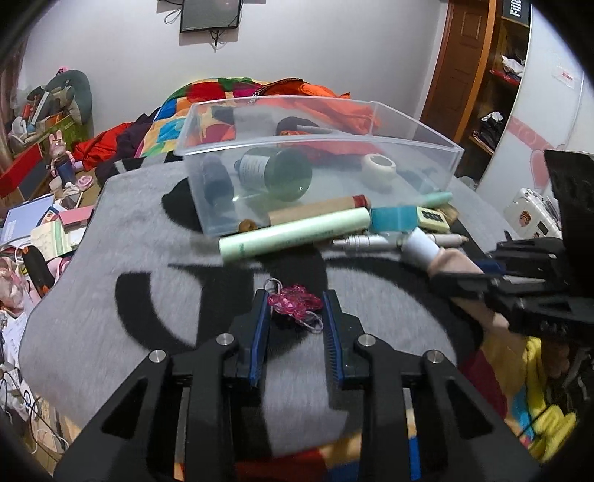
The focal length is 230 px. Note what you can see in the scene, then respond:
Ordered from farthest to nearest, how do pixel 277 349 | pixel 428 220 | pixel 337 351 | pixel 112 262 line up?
pixel 428 220 > pixel 112 262 > pixel 277 349 > pixel 337 351

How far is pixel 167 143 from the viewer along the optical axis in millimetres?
504

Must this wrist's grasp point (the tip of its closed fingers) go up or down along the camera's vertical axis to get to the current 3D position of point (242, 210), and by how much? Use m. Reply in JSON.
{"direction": "up", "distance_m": 0.055}

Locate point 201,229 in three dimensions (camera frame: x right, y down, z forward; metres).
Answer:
(-0.073, -0.008, 0.164)

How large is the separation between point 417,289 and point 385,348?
0.288 ft

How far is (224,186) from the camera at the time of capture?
13.8 cm

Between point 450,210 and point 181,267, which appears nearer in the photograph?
point 181,267

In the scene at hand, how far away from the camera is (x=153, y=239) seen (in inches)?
6.03

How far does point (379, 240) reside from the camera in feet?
0.53

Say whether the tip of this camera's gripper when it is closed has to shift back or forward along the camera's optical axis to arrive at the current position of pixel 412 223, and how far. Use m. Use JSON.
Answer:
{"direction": "forward", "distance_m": 0.028}

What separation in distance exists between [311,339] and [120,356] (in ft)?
0.37

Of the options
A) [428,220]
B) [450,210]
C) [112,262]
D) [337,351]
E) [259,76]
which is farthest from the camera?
[259,76]

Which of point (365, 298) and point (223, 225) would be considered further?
point (223, 225)

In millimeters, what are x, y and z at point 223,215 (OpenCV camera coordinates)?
(-52, -17, 154)

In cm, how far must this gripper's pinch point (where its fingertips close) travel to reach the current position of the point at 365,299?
4.3

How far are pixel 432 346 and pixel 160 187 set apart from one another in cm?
27.2

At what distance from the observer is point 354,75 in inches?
60.92

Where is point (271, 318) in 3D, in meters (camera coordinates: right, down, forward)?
(-0.014, 0.043, 0.120)

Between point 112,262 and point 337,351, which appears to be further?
point 112,262

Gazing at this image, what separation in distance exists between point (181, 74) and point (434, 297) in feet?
6.02

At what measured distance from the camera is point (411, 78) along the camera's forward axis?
164.7cm

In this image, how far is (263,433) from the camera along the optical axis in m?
0.07

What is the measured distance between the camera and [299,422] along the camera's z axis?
80 mm

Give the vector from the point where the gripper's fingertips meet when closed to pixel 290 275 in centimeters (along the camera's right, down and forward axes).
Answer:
(-0.4, -1.2, 1.3)

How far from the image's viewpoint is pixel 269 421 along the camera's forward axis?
0.260 ft

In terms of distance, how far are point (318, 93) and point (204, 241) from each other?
1.711 feet

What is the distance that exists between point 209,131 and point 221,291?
203 mm
